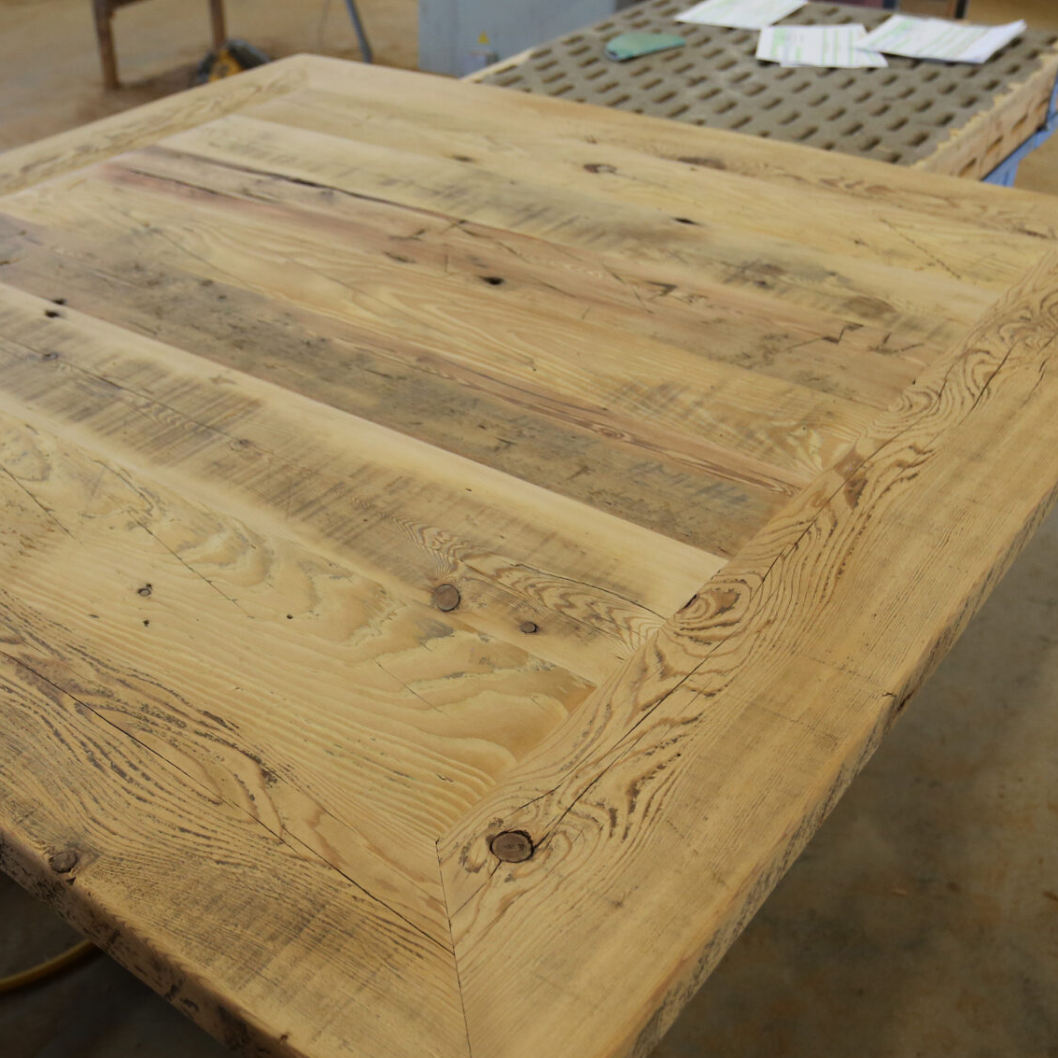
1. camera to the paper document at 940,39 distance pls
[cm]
244.0 cm.
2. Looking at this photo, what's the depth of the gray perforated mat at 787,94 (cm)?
225.6 cm.
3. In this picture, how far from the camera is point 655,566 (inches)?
44.6 in.
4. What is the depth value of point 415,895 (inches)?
36.7 in.
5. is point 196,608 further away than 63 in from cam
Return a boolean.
False
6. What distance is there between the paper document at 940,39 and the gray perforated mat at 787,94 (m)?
0.396 m.
